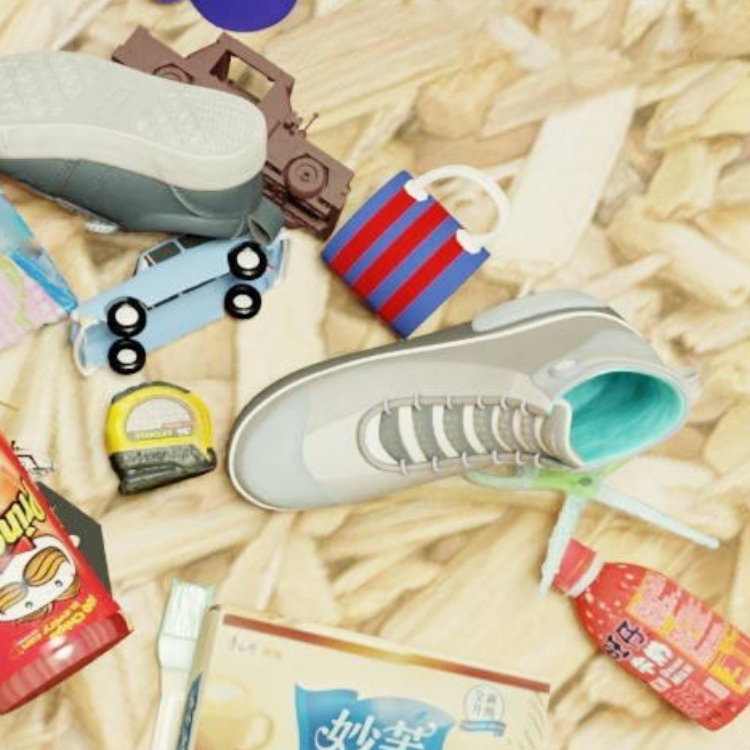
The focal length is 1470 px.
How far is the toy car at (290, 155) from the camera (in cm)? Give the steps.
Edge pixels: (134, 30), (338, 224)
True size across the line of sight ≈ 17.7 cm
Size in pixels = √((338 - 134)² + (224 - 30)²) = 282 px
Depth = focal length · true size / size in pixels = 1470 · 17.7 / 282 = 92.3 cm
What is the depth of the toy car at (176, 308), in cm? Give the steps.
Edge pixels: (71, 343), (287, 241)
True size across the line of sight ≈ 14.7 cm
Size in pixels = √((287 - 71)² + (343 - 241)²) = 239 px
Depth = focal length · true size / size in pixels = 1470 · 14.7 / 239 = 90.4 cm
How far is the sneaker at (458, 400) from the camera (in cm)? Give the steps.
Edge pixels: (226, 448), (693, 382)
True size across the line of sight ≈ 26.8 cm
Size in pixels = √((693 - 226)² + (448 - 382)²) = 472 px
Depth = focal length · true size / size in pixels = 1470 · 26.8 / 472 = 83.5 cm
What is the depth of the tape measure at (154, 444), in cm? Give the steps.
Edge pixels: (105, 450), (210, 418)
True size across the line of sight ≈ 6.7 cm
Size in pixels = √((210 - 105)² + (450 - 418)²) = 110 px
Depth = focal length · true size / size in pixels = 1470 · 6.7 / 110 = 89.5 cm
